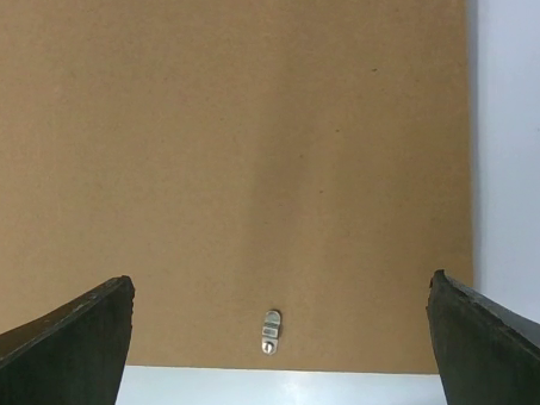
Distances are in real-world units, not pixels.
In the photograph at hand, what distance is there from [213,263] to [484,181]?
0.458 feet

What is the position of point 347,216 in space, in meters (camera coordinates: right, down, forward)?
(0.038, 0.007, 0.253)

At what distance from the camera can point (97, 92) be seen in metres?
0.291

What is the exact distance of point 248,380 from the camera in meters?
0.290

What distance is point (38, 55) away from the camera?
0.988 feet

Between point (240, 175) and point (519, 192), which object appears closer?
point (519, 192)

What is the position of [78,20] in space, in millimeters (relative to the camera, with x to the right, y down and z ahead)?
(-107, -101, 295)

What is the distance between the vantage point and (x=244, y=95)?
26.8 cm

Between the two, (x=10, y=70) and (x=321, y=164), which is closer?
(x=321, y=164)

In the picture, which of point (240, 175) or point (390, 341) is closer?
point (390, 341)

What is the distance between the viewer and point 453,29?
24.2 cm

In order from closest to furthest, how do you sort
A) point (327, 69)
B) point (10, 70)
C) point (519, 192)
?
1. point (519, 192)
2. point (327, 69)
3. point (10, 70)

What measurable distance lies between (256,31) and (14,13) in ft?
0.484

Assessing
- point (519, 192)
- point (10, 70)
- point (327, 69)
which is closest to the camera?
point (519, 192)

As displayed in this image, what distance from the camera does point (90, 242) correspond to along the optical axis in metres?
0.288

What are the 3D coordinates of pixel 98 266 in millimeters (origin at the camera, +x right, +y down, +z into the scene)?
(-95, 36, 286)

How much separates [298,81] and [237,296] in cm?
11.3

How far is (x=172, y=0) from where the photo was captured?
28.1 centimetres

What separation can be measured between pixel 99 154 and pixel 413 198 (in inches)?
6.69

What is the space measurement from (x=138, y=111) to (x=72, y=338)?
0.196 metres

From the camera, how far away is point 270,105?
0.868ft

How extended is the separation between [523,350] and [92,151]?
0.832 feet

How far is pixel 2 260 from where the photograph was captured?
0.302 m
